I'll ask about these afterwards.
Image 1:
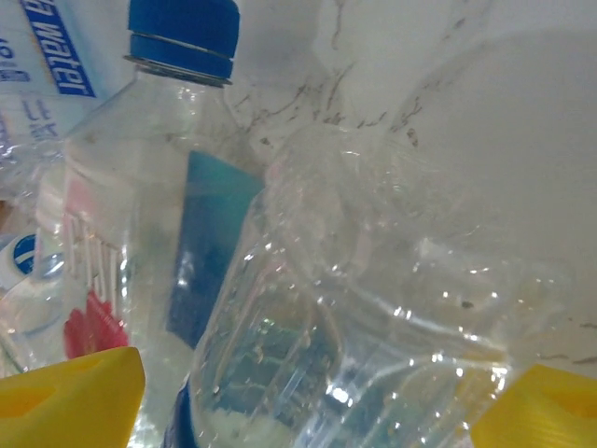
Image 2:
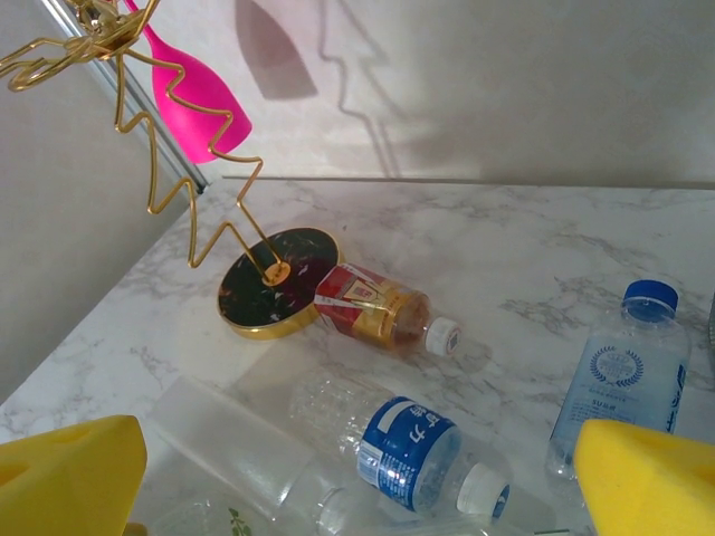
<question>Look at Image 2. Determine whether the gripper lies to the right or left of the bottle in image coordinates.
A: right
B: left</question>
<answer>B</answer>
